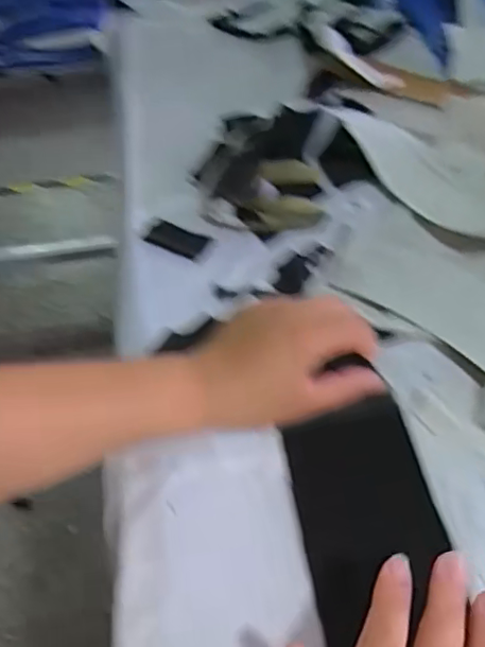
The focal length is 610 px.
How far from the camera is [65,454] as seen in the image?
1.124ft

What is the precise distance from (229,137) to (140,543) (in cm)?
36.6

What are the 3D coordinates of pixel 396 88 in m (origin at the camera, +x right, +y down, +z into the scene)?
(0.161, -0.246, 0.643)

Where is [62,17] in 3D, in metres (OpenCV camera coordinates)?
(-0.256, -0.435, 0.883)

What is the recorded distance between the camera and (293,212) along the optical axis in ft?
1.63

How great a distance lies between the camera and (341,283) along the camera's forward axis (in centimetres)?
46.0

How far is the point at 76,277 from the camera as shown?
1.68 metres

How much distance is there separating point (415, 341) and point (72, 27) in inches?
29.14

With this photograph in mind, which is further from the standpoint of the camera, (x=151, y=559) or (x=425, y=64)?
(x=425, y=64)

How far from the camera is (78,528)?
3.999ft

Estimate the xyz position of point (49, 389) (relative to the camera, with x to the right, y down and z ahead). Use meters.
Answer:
(-0.106, 0.037, 0.337)

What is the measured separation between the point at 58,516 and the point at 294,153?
3.240ft

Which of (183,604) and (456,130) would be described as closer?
(183,604)

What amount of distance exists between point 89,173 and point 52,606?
1.45 meters

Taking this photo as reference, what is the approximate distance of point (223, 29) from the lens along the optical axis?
74.8cm

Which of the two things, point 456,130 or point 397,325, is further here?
point 456,130

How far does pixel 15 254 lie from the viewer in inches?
67.88

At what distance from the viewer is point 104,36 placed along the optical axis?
0.87 m

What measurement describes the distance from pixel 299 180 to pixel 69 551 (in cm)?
96.8

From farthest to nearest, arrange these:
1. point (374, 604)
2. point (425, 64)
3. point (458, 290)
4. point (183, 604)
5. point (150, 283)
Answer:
point (425, 64) > point (150, 283) > point (458, 290) > point (183, 604) > point (374, 604)

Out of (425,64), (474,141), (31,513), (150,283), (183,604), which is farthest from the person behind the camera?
(31,513)

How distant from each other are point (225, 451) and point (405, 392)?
12.0 cm

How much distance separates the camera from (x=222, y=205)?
51.1 cm
